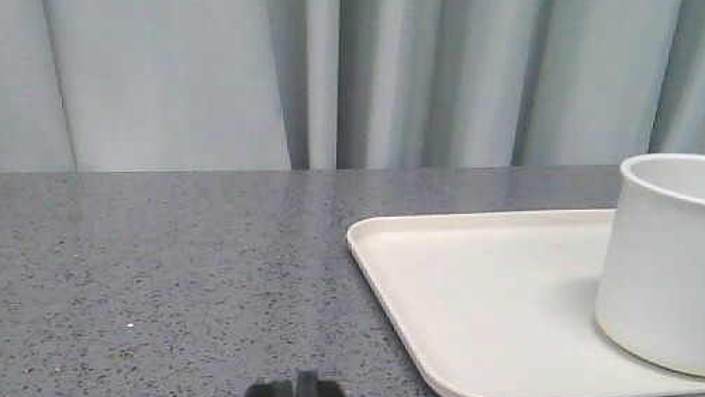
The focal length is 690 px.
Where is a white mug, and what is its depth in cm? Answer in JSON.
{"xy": [667, 306], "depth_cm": 32.3}
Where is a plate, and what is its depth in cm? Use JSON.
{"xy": [486, 293], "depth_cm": 40.8}
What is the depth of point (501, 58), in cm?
60.9
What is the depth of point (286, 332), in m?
0.363
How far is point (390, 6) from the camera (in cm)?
57.4
